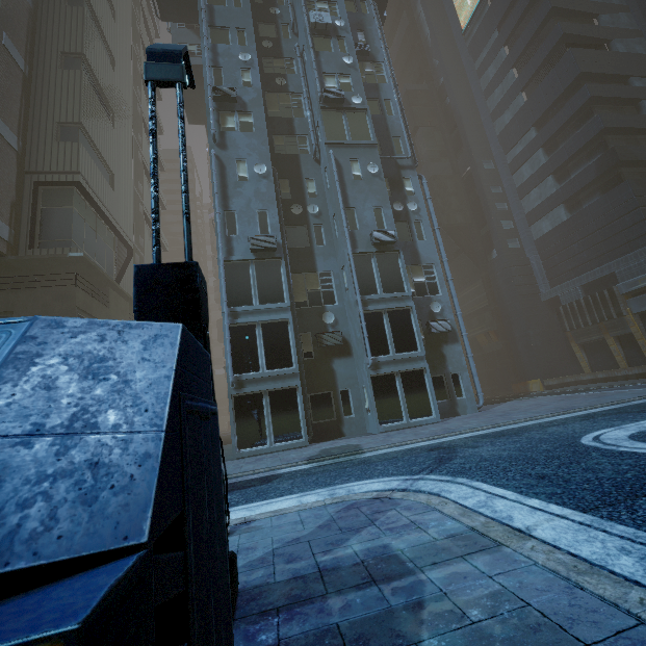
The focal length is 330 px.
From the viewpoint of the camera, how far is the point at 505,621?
2.12 m

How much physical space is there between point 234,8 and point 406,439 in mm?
25184

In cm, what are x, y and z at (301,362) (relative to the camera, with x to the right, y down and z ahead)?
(-102, 185, 1560)

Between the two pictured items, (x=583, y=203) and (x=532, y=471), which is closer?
(x=532, y=471)

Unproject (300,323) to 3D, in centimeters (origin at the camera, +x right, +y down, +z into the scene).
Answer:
(-114, 0, 1664)

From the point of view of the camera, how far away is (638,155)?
23490 millimetres

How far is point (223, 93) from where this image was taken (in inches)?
696

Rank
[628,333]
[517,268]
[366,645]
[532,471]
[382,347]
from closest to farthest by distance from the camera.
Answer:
[366,645] < [532,471] < [382,347] < [628,333] < [517,268]

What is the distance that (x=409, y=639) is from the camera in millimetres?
2107

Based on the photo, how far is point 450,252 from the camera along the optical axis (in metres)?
35.0

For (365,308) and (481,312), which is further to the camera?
(481,312)

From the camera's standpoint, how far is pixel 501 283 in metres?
31.0

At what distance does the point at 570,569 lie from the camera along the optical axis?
99.0 inches

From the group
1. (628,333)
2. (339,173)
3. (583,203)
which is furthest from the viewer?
(583,203)

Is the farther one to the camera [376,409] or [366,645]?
[376,409]

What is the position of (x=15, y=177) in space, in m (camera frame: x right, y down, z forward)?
(-17.97, -8.51, 19.60)

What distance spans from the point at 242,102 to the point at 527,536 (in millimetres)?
21109

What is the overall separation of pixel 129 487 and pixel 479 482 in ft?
18.1

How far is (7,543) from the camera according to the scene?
812mm

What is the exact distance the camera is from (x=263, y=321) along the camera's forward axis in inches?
586

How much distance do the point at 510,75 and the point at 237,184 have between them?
3176 cm

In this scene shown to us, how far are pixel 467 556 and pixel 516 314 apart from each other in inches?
1234

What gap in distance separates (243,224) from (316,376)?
8.07 m
